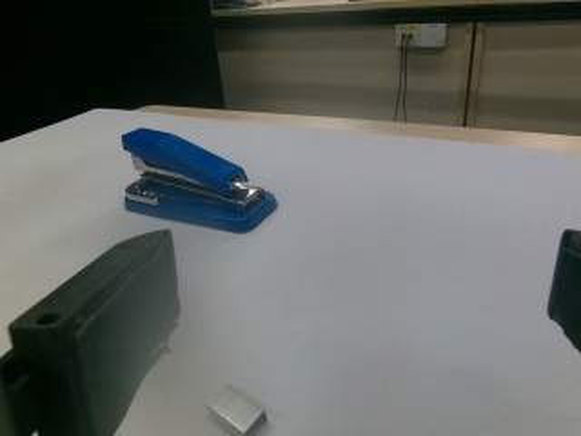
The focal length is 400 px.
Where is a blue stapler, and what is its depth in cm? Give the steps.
Location: (191, 188)
Edges: (189, 221), (203, 150)
Span in the image = sqrt((203 - 189)**2 + (221 - 150)**2) = 72 px
True span ~ 5.7 cm
Depth = focal length * true span / span in the image = 400 * 5.7 / 72 = 31.7 cm
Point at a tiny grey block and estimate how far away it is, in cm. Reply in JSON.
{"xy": [240, 413], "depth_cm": 16.7}
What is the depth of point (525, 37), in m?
1.269
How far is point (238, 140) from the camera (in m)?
0.462
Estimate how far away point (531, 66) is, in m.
1.301
